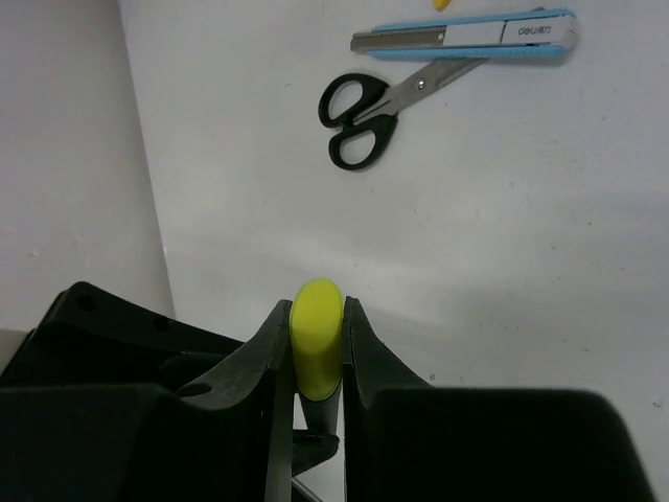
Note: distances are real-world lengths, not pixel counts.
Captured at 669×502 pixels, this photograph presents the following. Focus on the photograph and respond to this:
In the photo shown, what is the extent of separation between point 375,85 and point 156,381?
0.689ft

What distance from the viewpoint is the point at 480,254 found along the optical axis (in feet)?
0.78

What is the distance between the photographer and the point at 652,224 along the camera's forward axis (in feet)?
0.57

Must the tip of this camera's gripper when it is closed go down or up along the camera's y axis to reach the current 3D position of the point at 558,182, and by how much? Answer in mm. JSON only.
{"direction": "up", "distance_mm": 54}

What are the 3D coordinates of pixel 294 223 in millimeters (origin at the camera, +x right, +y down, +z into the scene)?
(-38, -28, 373)

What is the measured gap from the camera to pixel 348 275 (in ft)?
1.09

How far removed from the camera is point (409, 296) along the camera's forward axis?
0.29 meters

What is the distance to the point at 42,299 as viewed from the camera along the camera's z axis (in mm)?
609

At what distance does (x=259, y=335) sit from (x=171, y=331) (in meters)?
0.10

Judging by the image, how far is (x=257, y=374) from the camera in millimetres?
86

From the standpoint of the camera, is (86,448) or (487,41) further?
(487,41)

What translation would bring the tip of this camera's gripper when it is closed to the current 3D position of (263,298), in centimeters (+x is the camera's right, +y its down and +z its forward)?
(-7.3, 2.9, 29.8)

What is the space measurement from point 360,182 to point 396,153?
4.0 cm

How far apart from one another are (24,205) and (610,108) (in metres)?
0.70

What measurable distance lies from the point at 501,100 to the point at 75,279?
2.156ft

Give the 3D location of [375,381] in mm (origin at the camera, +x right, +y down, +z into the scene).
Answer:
(7, 24, 77)

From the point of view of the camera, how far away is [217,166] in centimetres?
46.2

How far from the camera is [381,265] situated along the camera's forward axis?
301mm

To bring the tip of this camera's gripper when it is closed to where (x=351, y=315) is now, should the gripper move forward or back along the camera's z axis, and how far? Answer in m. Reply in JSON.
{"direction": "back", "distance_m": 0.026}

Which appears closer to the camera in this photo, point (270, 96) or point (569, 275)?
point (569, 275)

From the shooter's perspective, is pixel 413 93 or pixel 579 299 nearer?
pixel 579 299

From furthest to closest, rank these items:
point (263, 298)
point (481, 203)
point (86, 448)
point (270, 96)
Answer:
1. point (263, 298)
2. point (270, 96)
3. point (481, 203)
4. point (86, 448)

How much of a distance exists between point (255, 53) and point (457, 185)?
9.16 inches

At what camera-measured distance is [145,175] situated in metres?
0.69

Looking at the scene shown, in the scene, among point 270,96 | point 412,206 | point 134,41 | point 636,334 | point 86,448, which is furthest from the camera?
point 134,41

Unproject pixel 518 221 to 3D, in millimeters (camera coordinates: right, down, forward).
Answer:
(96, -17, 216)

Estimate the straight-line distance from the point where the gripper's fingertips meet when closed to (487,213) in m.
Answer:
0.13
